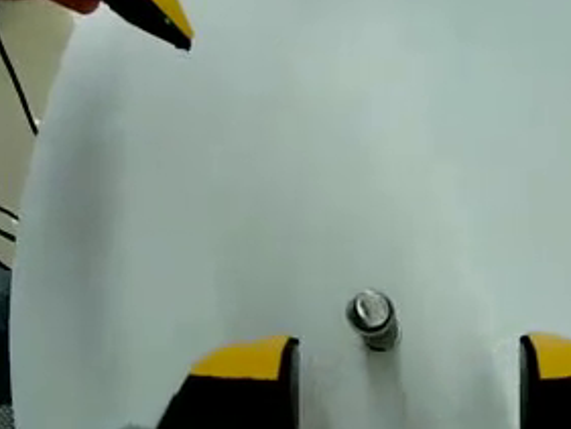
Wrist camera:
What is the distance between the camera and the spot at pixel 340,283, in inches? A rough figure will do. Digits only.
8
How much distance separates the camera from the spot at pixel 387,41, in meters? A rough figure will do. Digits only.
0.25
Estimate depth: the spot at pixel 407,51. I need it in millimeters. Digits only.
242
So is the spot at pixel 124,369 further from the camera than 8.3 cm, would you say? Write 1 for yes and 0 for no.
1
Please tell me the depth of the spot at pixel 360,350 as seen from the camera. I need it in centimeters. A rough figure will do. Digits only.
18
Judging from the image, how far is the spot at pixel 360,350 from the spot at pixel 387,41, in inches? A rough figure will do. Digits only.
7
